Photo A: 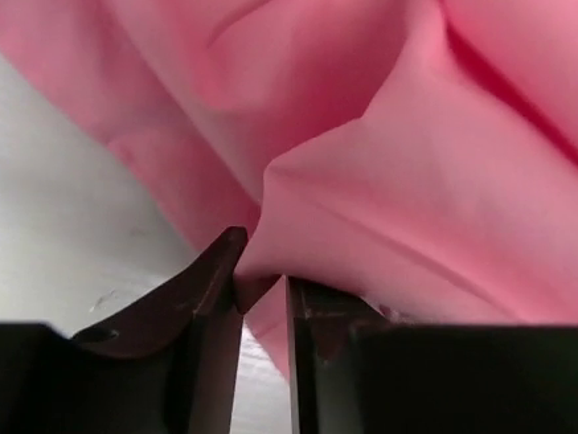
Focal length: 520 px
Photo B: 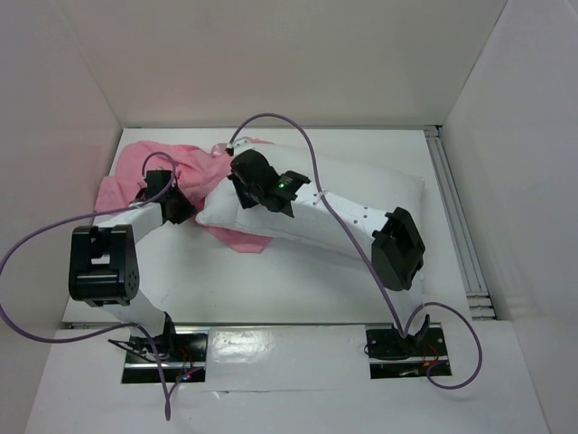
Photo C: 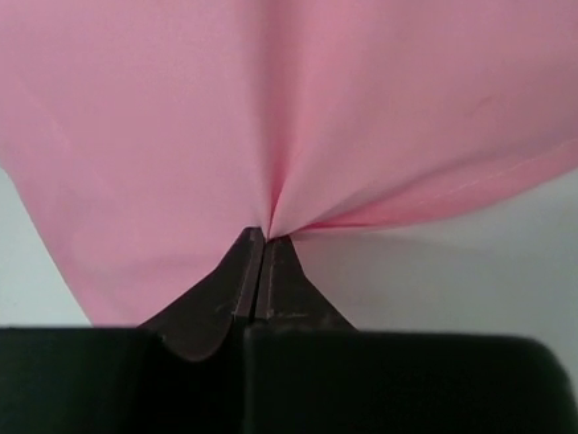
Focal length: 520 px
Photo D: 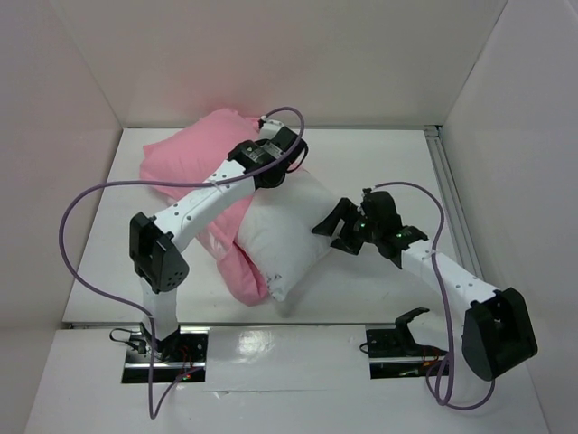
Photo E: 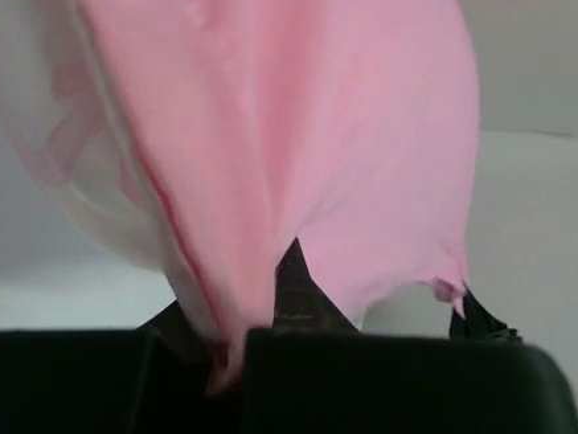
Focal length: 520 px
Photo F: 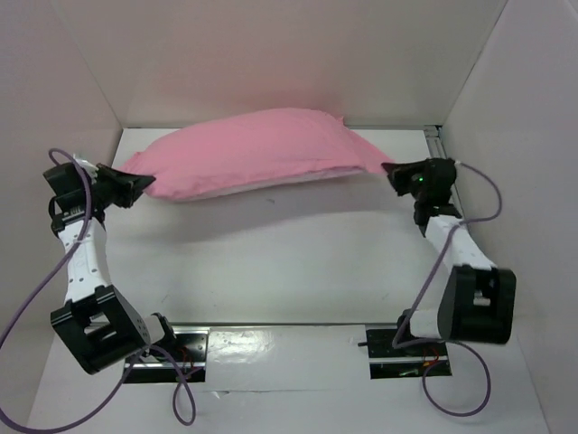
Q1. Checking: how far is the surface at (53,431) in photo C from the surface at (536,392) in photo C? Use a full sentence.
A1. From the surface at (53,431) in photo C to the surface at (536,392) in photo C it is 29 millimeters.

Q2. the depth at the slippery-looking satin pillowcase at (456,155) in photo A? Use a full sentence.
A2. The camera depth at the slippery-looking satin pillowcase at (456,155) in photo A is 107 millimeters.

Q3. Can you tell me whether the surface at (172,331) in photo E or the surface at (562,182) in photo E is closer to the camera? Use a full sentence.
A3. Comparing how far the surface at (172,331) in photo E and the surface at (562,182) in photo E are from the camera, the nearer is the surface at (172,331) in photo E.

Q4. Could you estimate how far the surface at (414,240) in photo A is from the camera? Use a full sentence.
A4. The distance from the camera to the surface at (414,240) in photo A is 110 millimeters.

